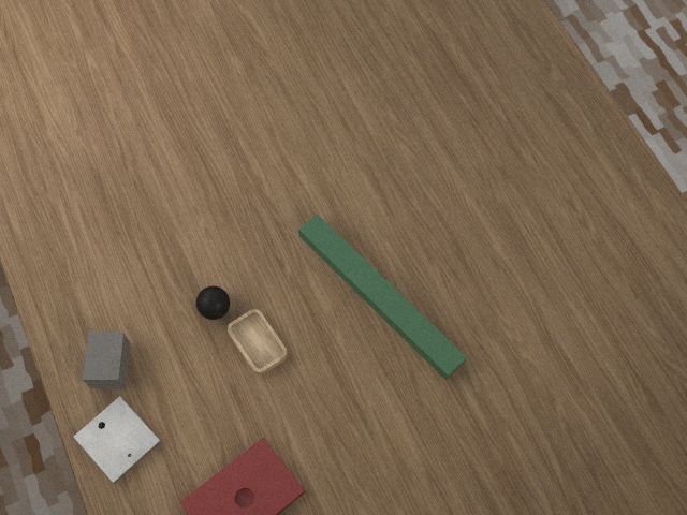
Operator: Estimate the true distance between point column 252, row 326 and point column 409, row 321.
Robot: 185 millimeters.
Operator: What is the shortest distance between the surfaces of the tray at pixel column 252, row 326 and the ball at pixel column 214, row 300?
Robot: 11 millimeters.
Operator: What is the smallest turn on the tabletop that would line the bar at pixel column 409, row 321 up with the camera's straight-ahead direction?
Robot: 45°.
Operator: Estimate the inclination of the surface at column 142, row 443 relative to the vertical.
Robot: 90°.
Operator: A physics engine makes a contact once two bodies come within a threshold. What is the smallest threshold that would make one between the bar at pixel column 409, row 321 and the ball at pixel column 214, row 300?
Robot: 118 millimeters.
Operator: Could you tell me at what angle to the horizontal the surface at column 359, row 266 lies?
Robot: 0°.
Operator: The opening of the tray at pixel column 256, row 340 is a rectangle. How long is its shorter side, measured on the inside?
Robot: 37 millimeters.
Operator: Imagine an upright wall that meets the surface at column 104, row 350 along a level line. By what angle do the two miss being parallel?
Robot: 90°.
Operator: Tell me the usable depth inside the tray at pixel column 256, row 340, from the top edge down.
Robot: 8 millimeters.
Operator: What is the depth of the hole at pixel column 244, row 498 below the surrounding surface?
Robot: 7 millimeters.
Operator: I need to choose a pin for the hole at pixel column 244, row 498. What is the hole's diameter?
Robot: 21 millimeters.
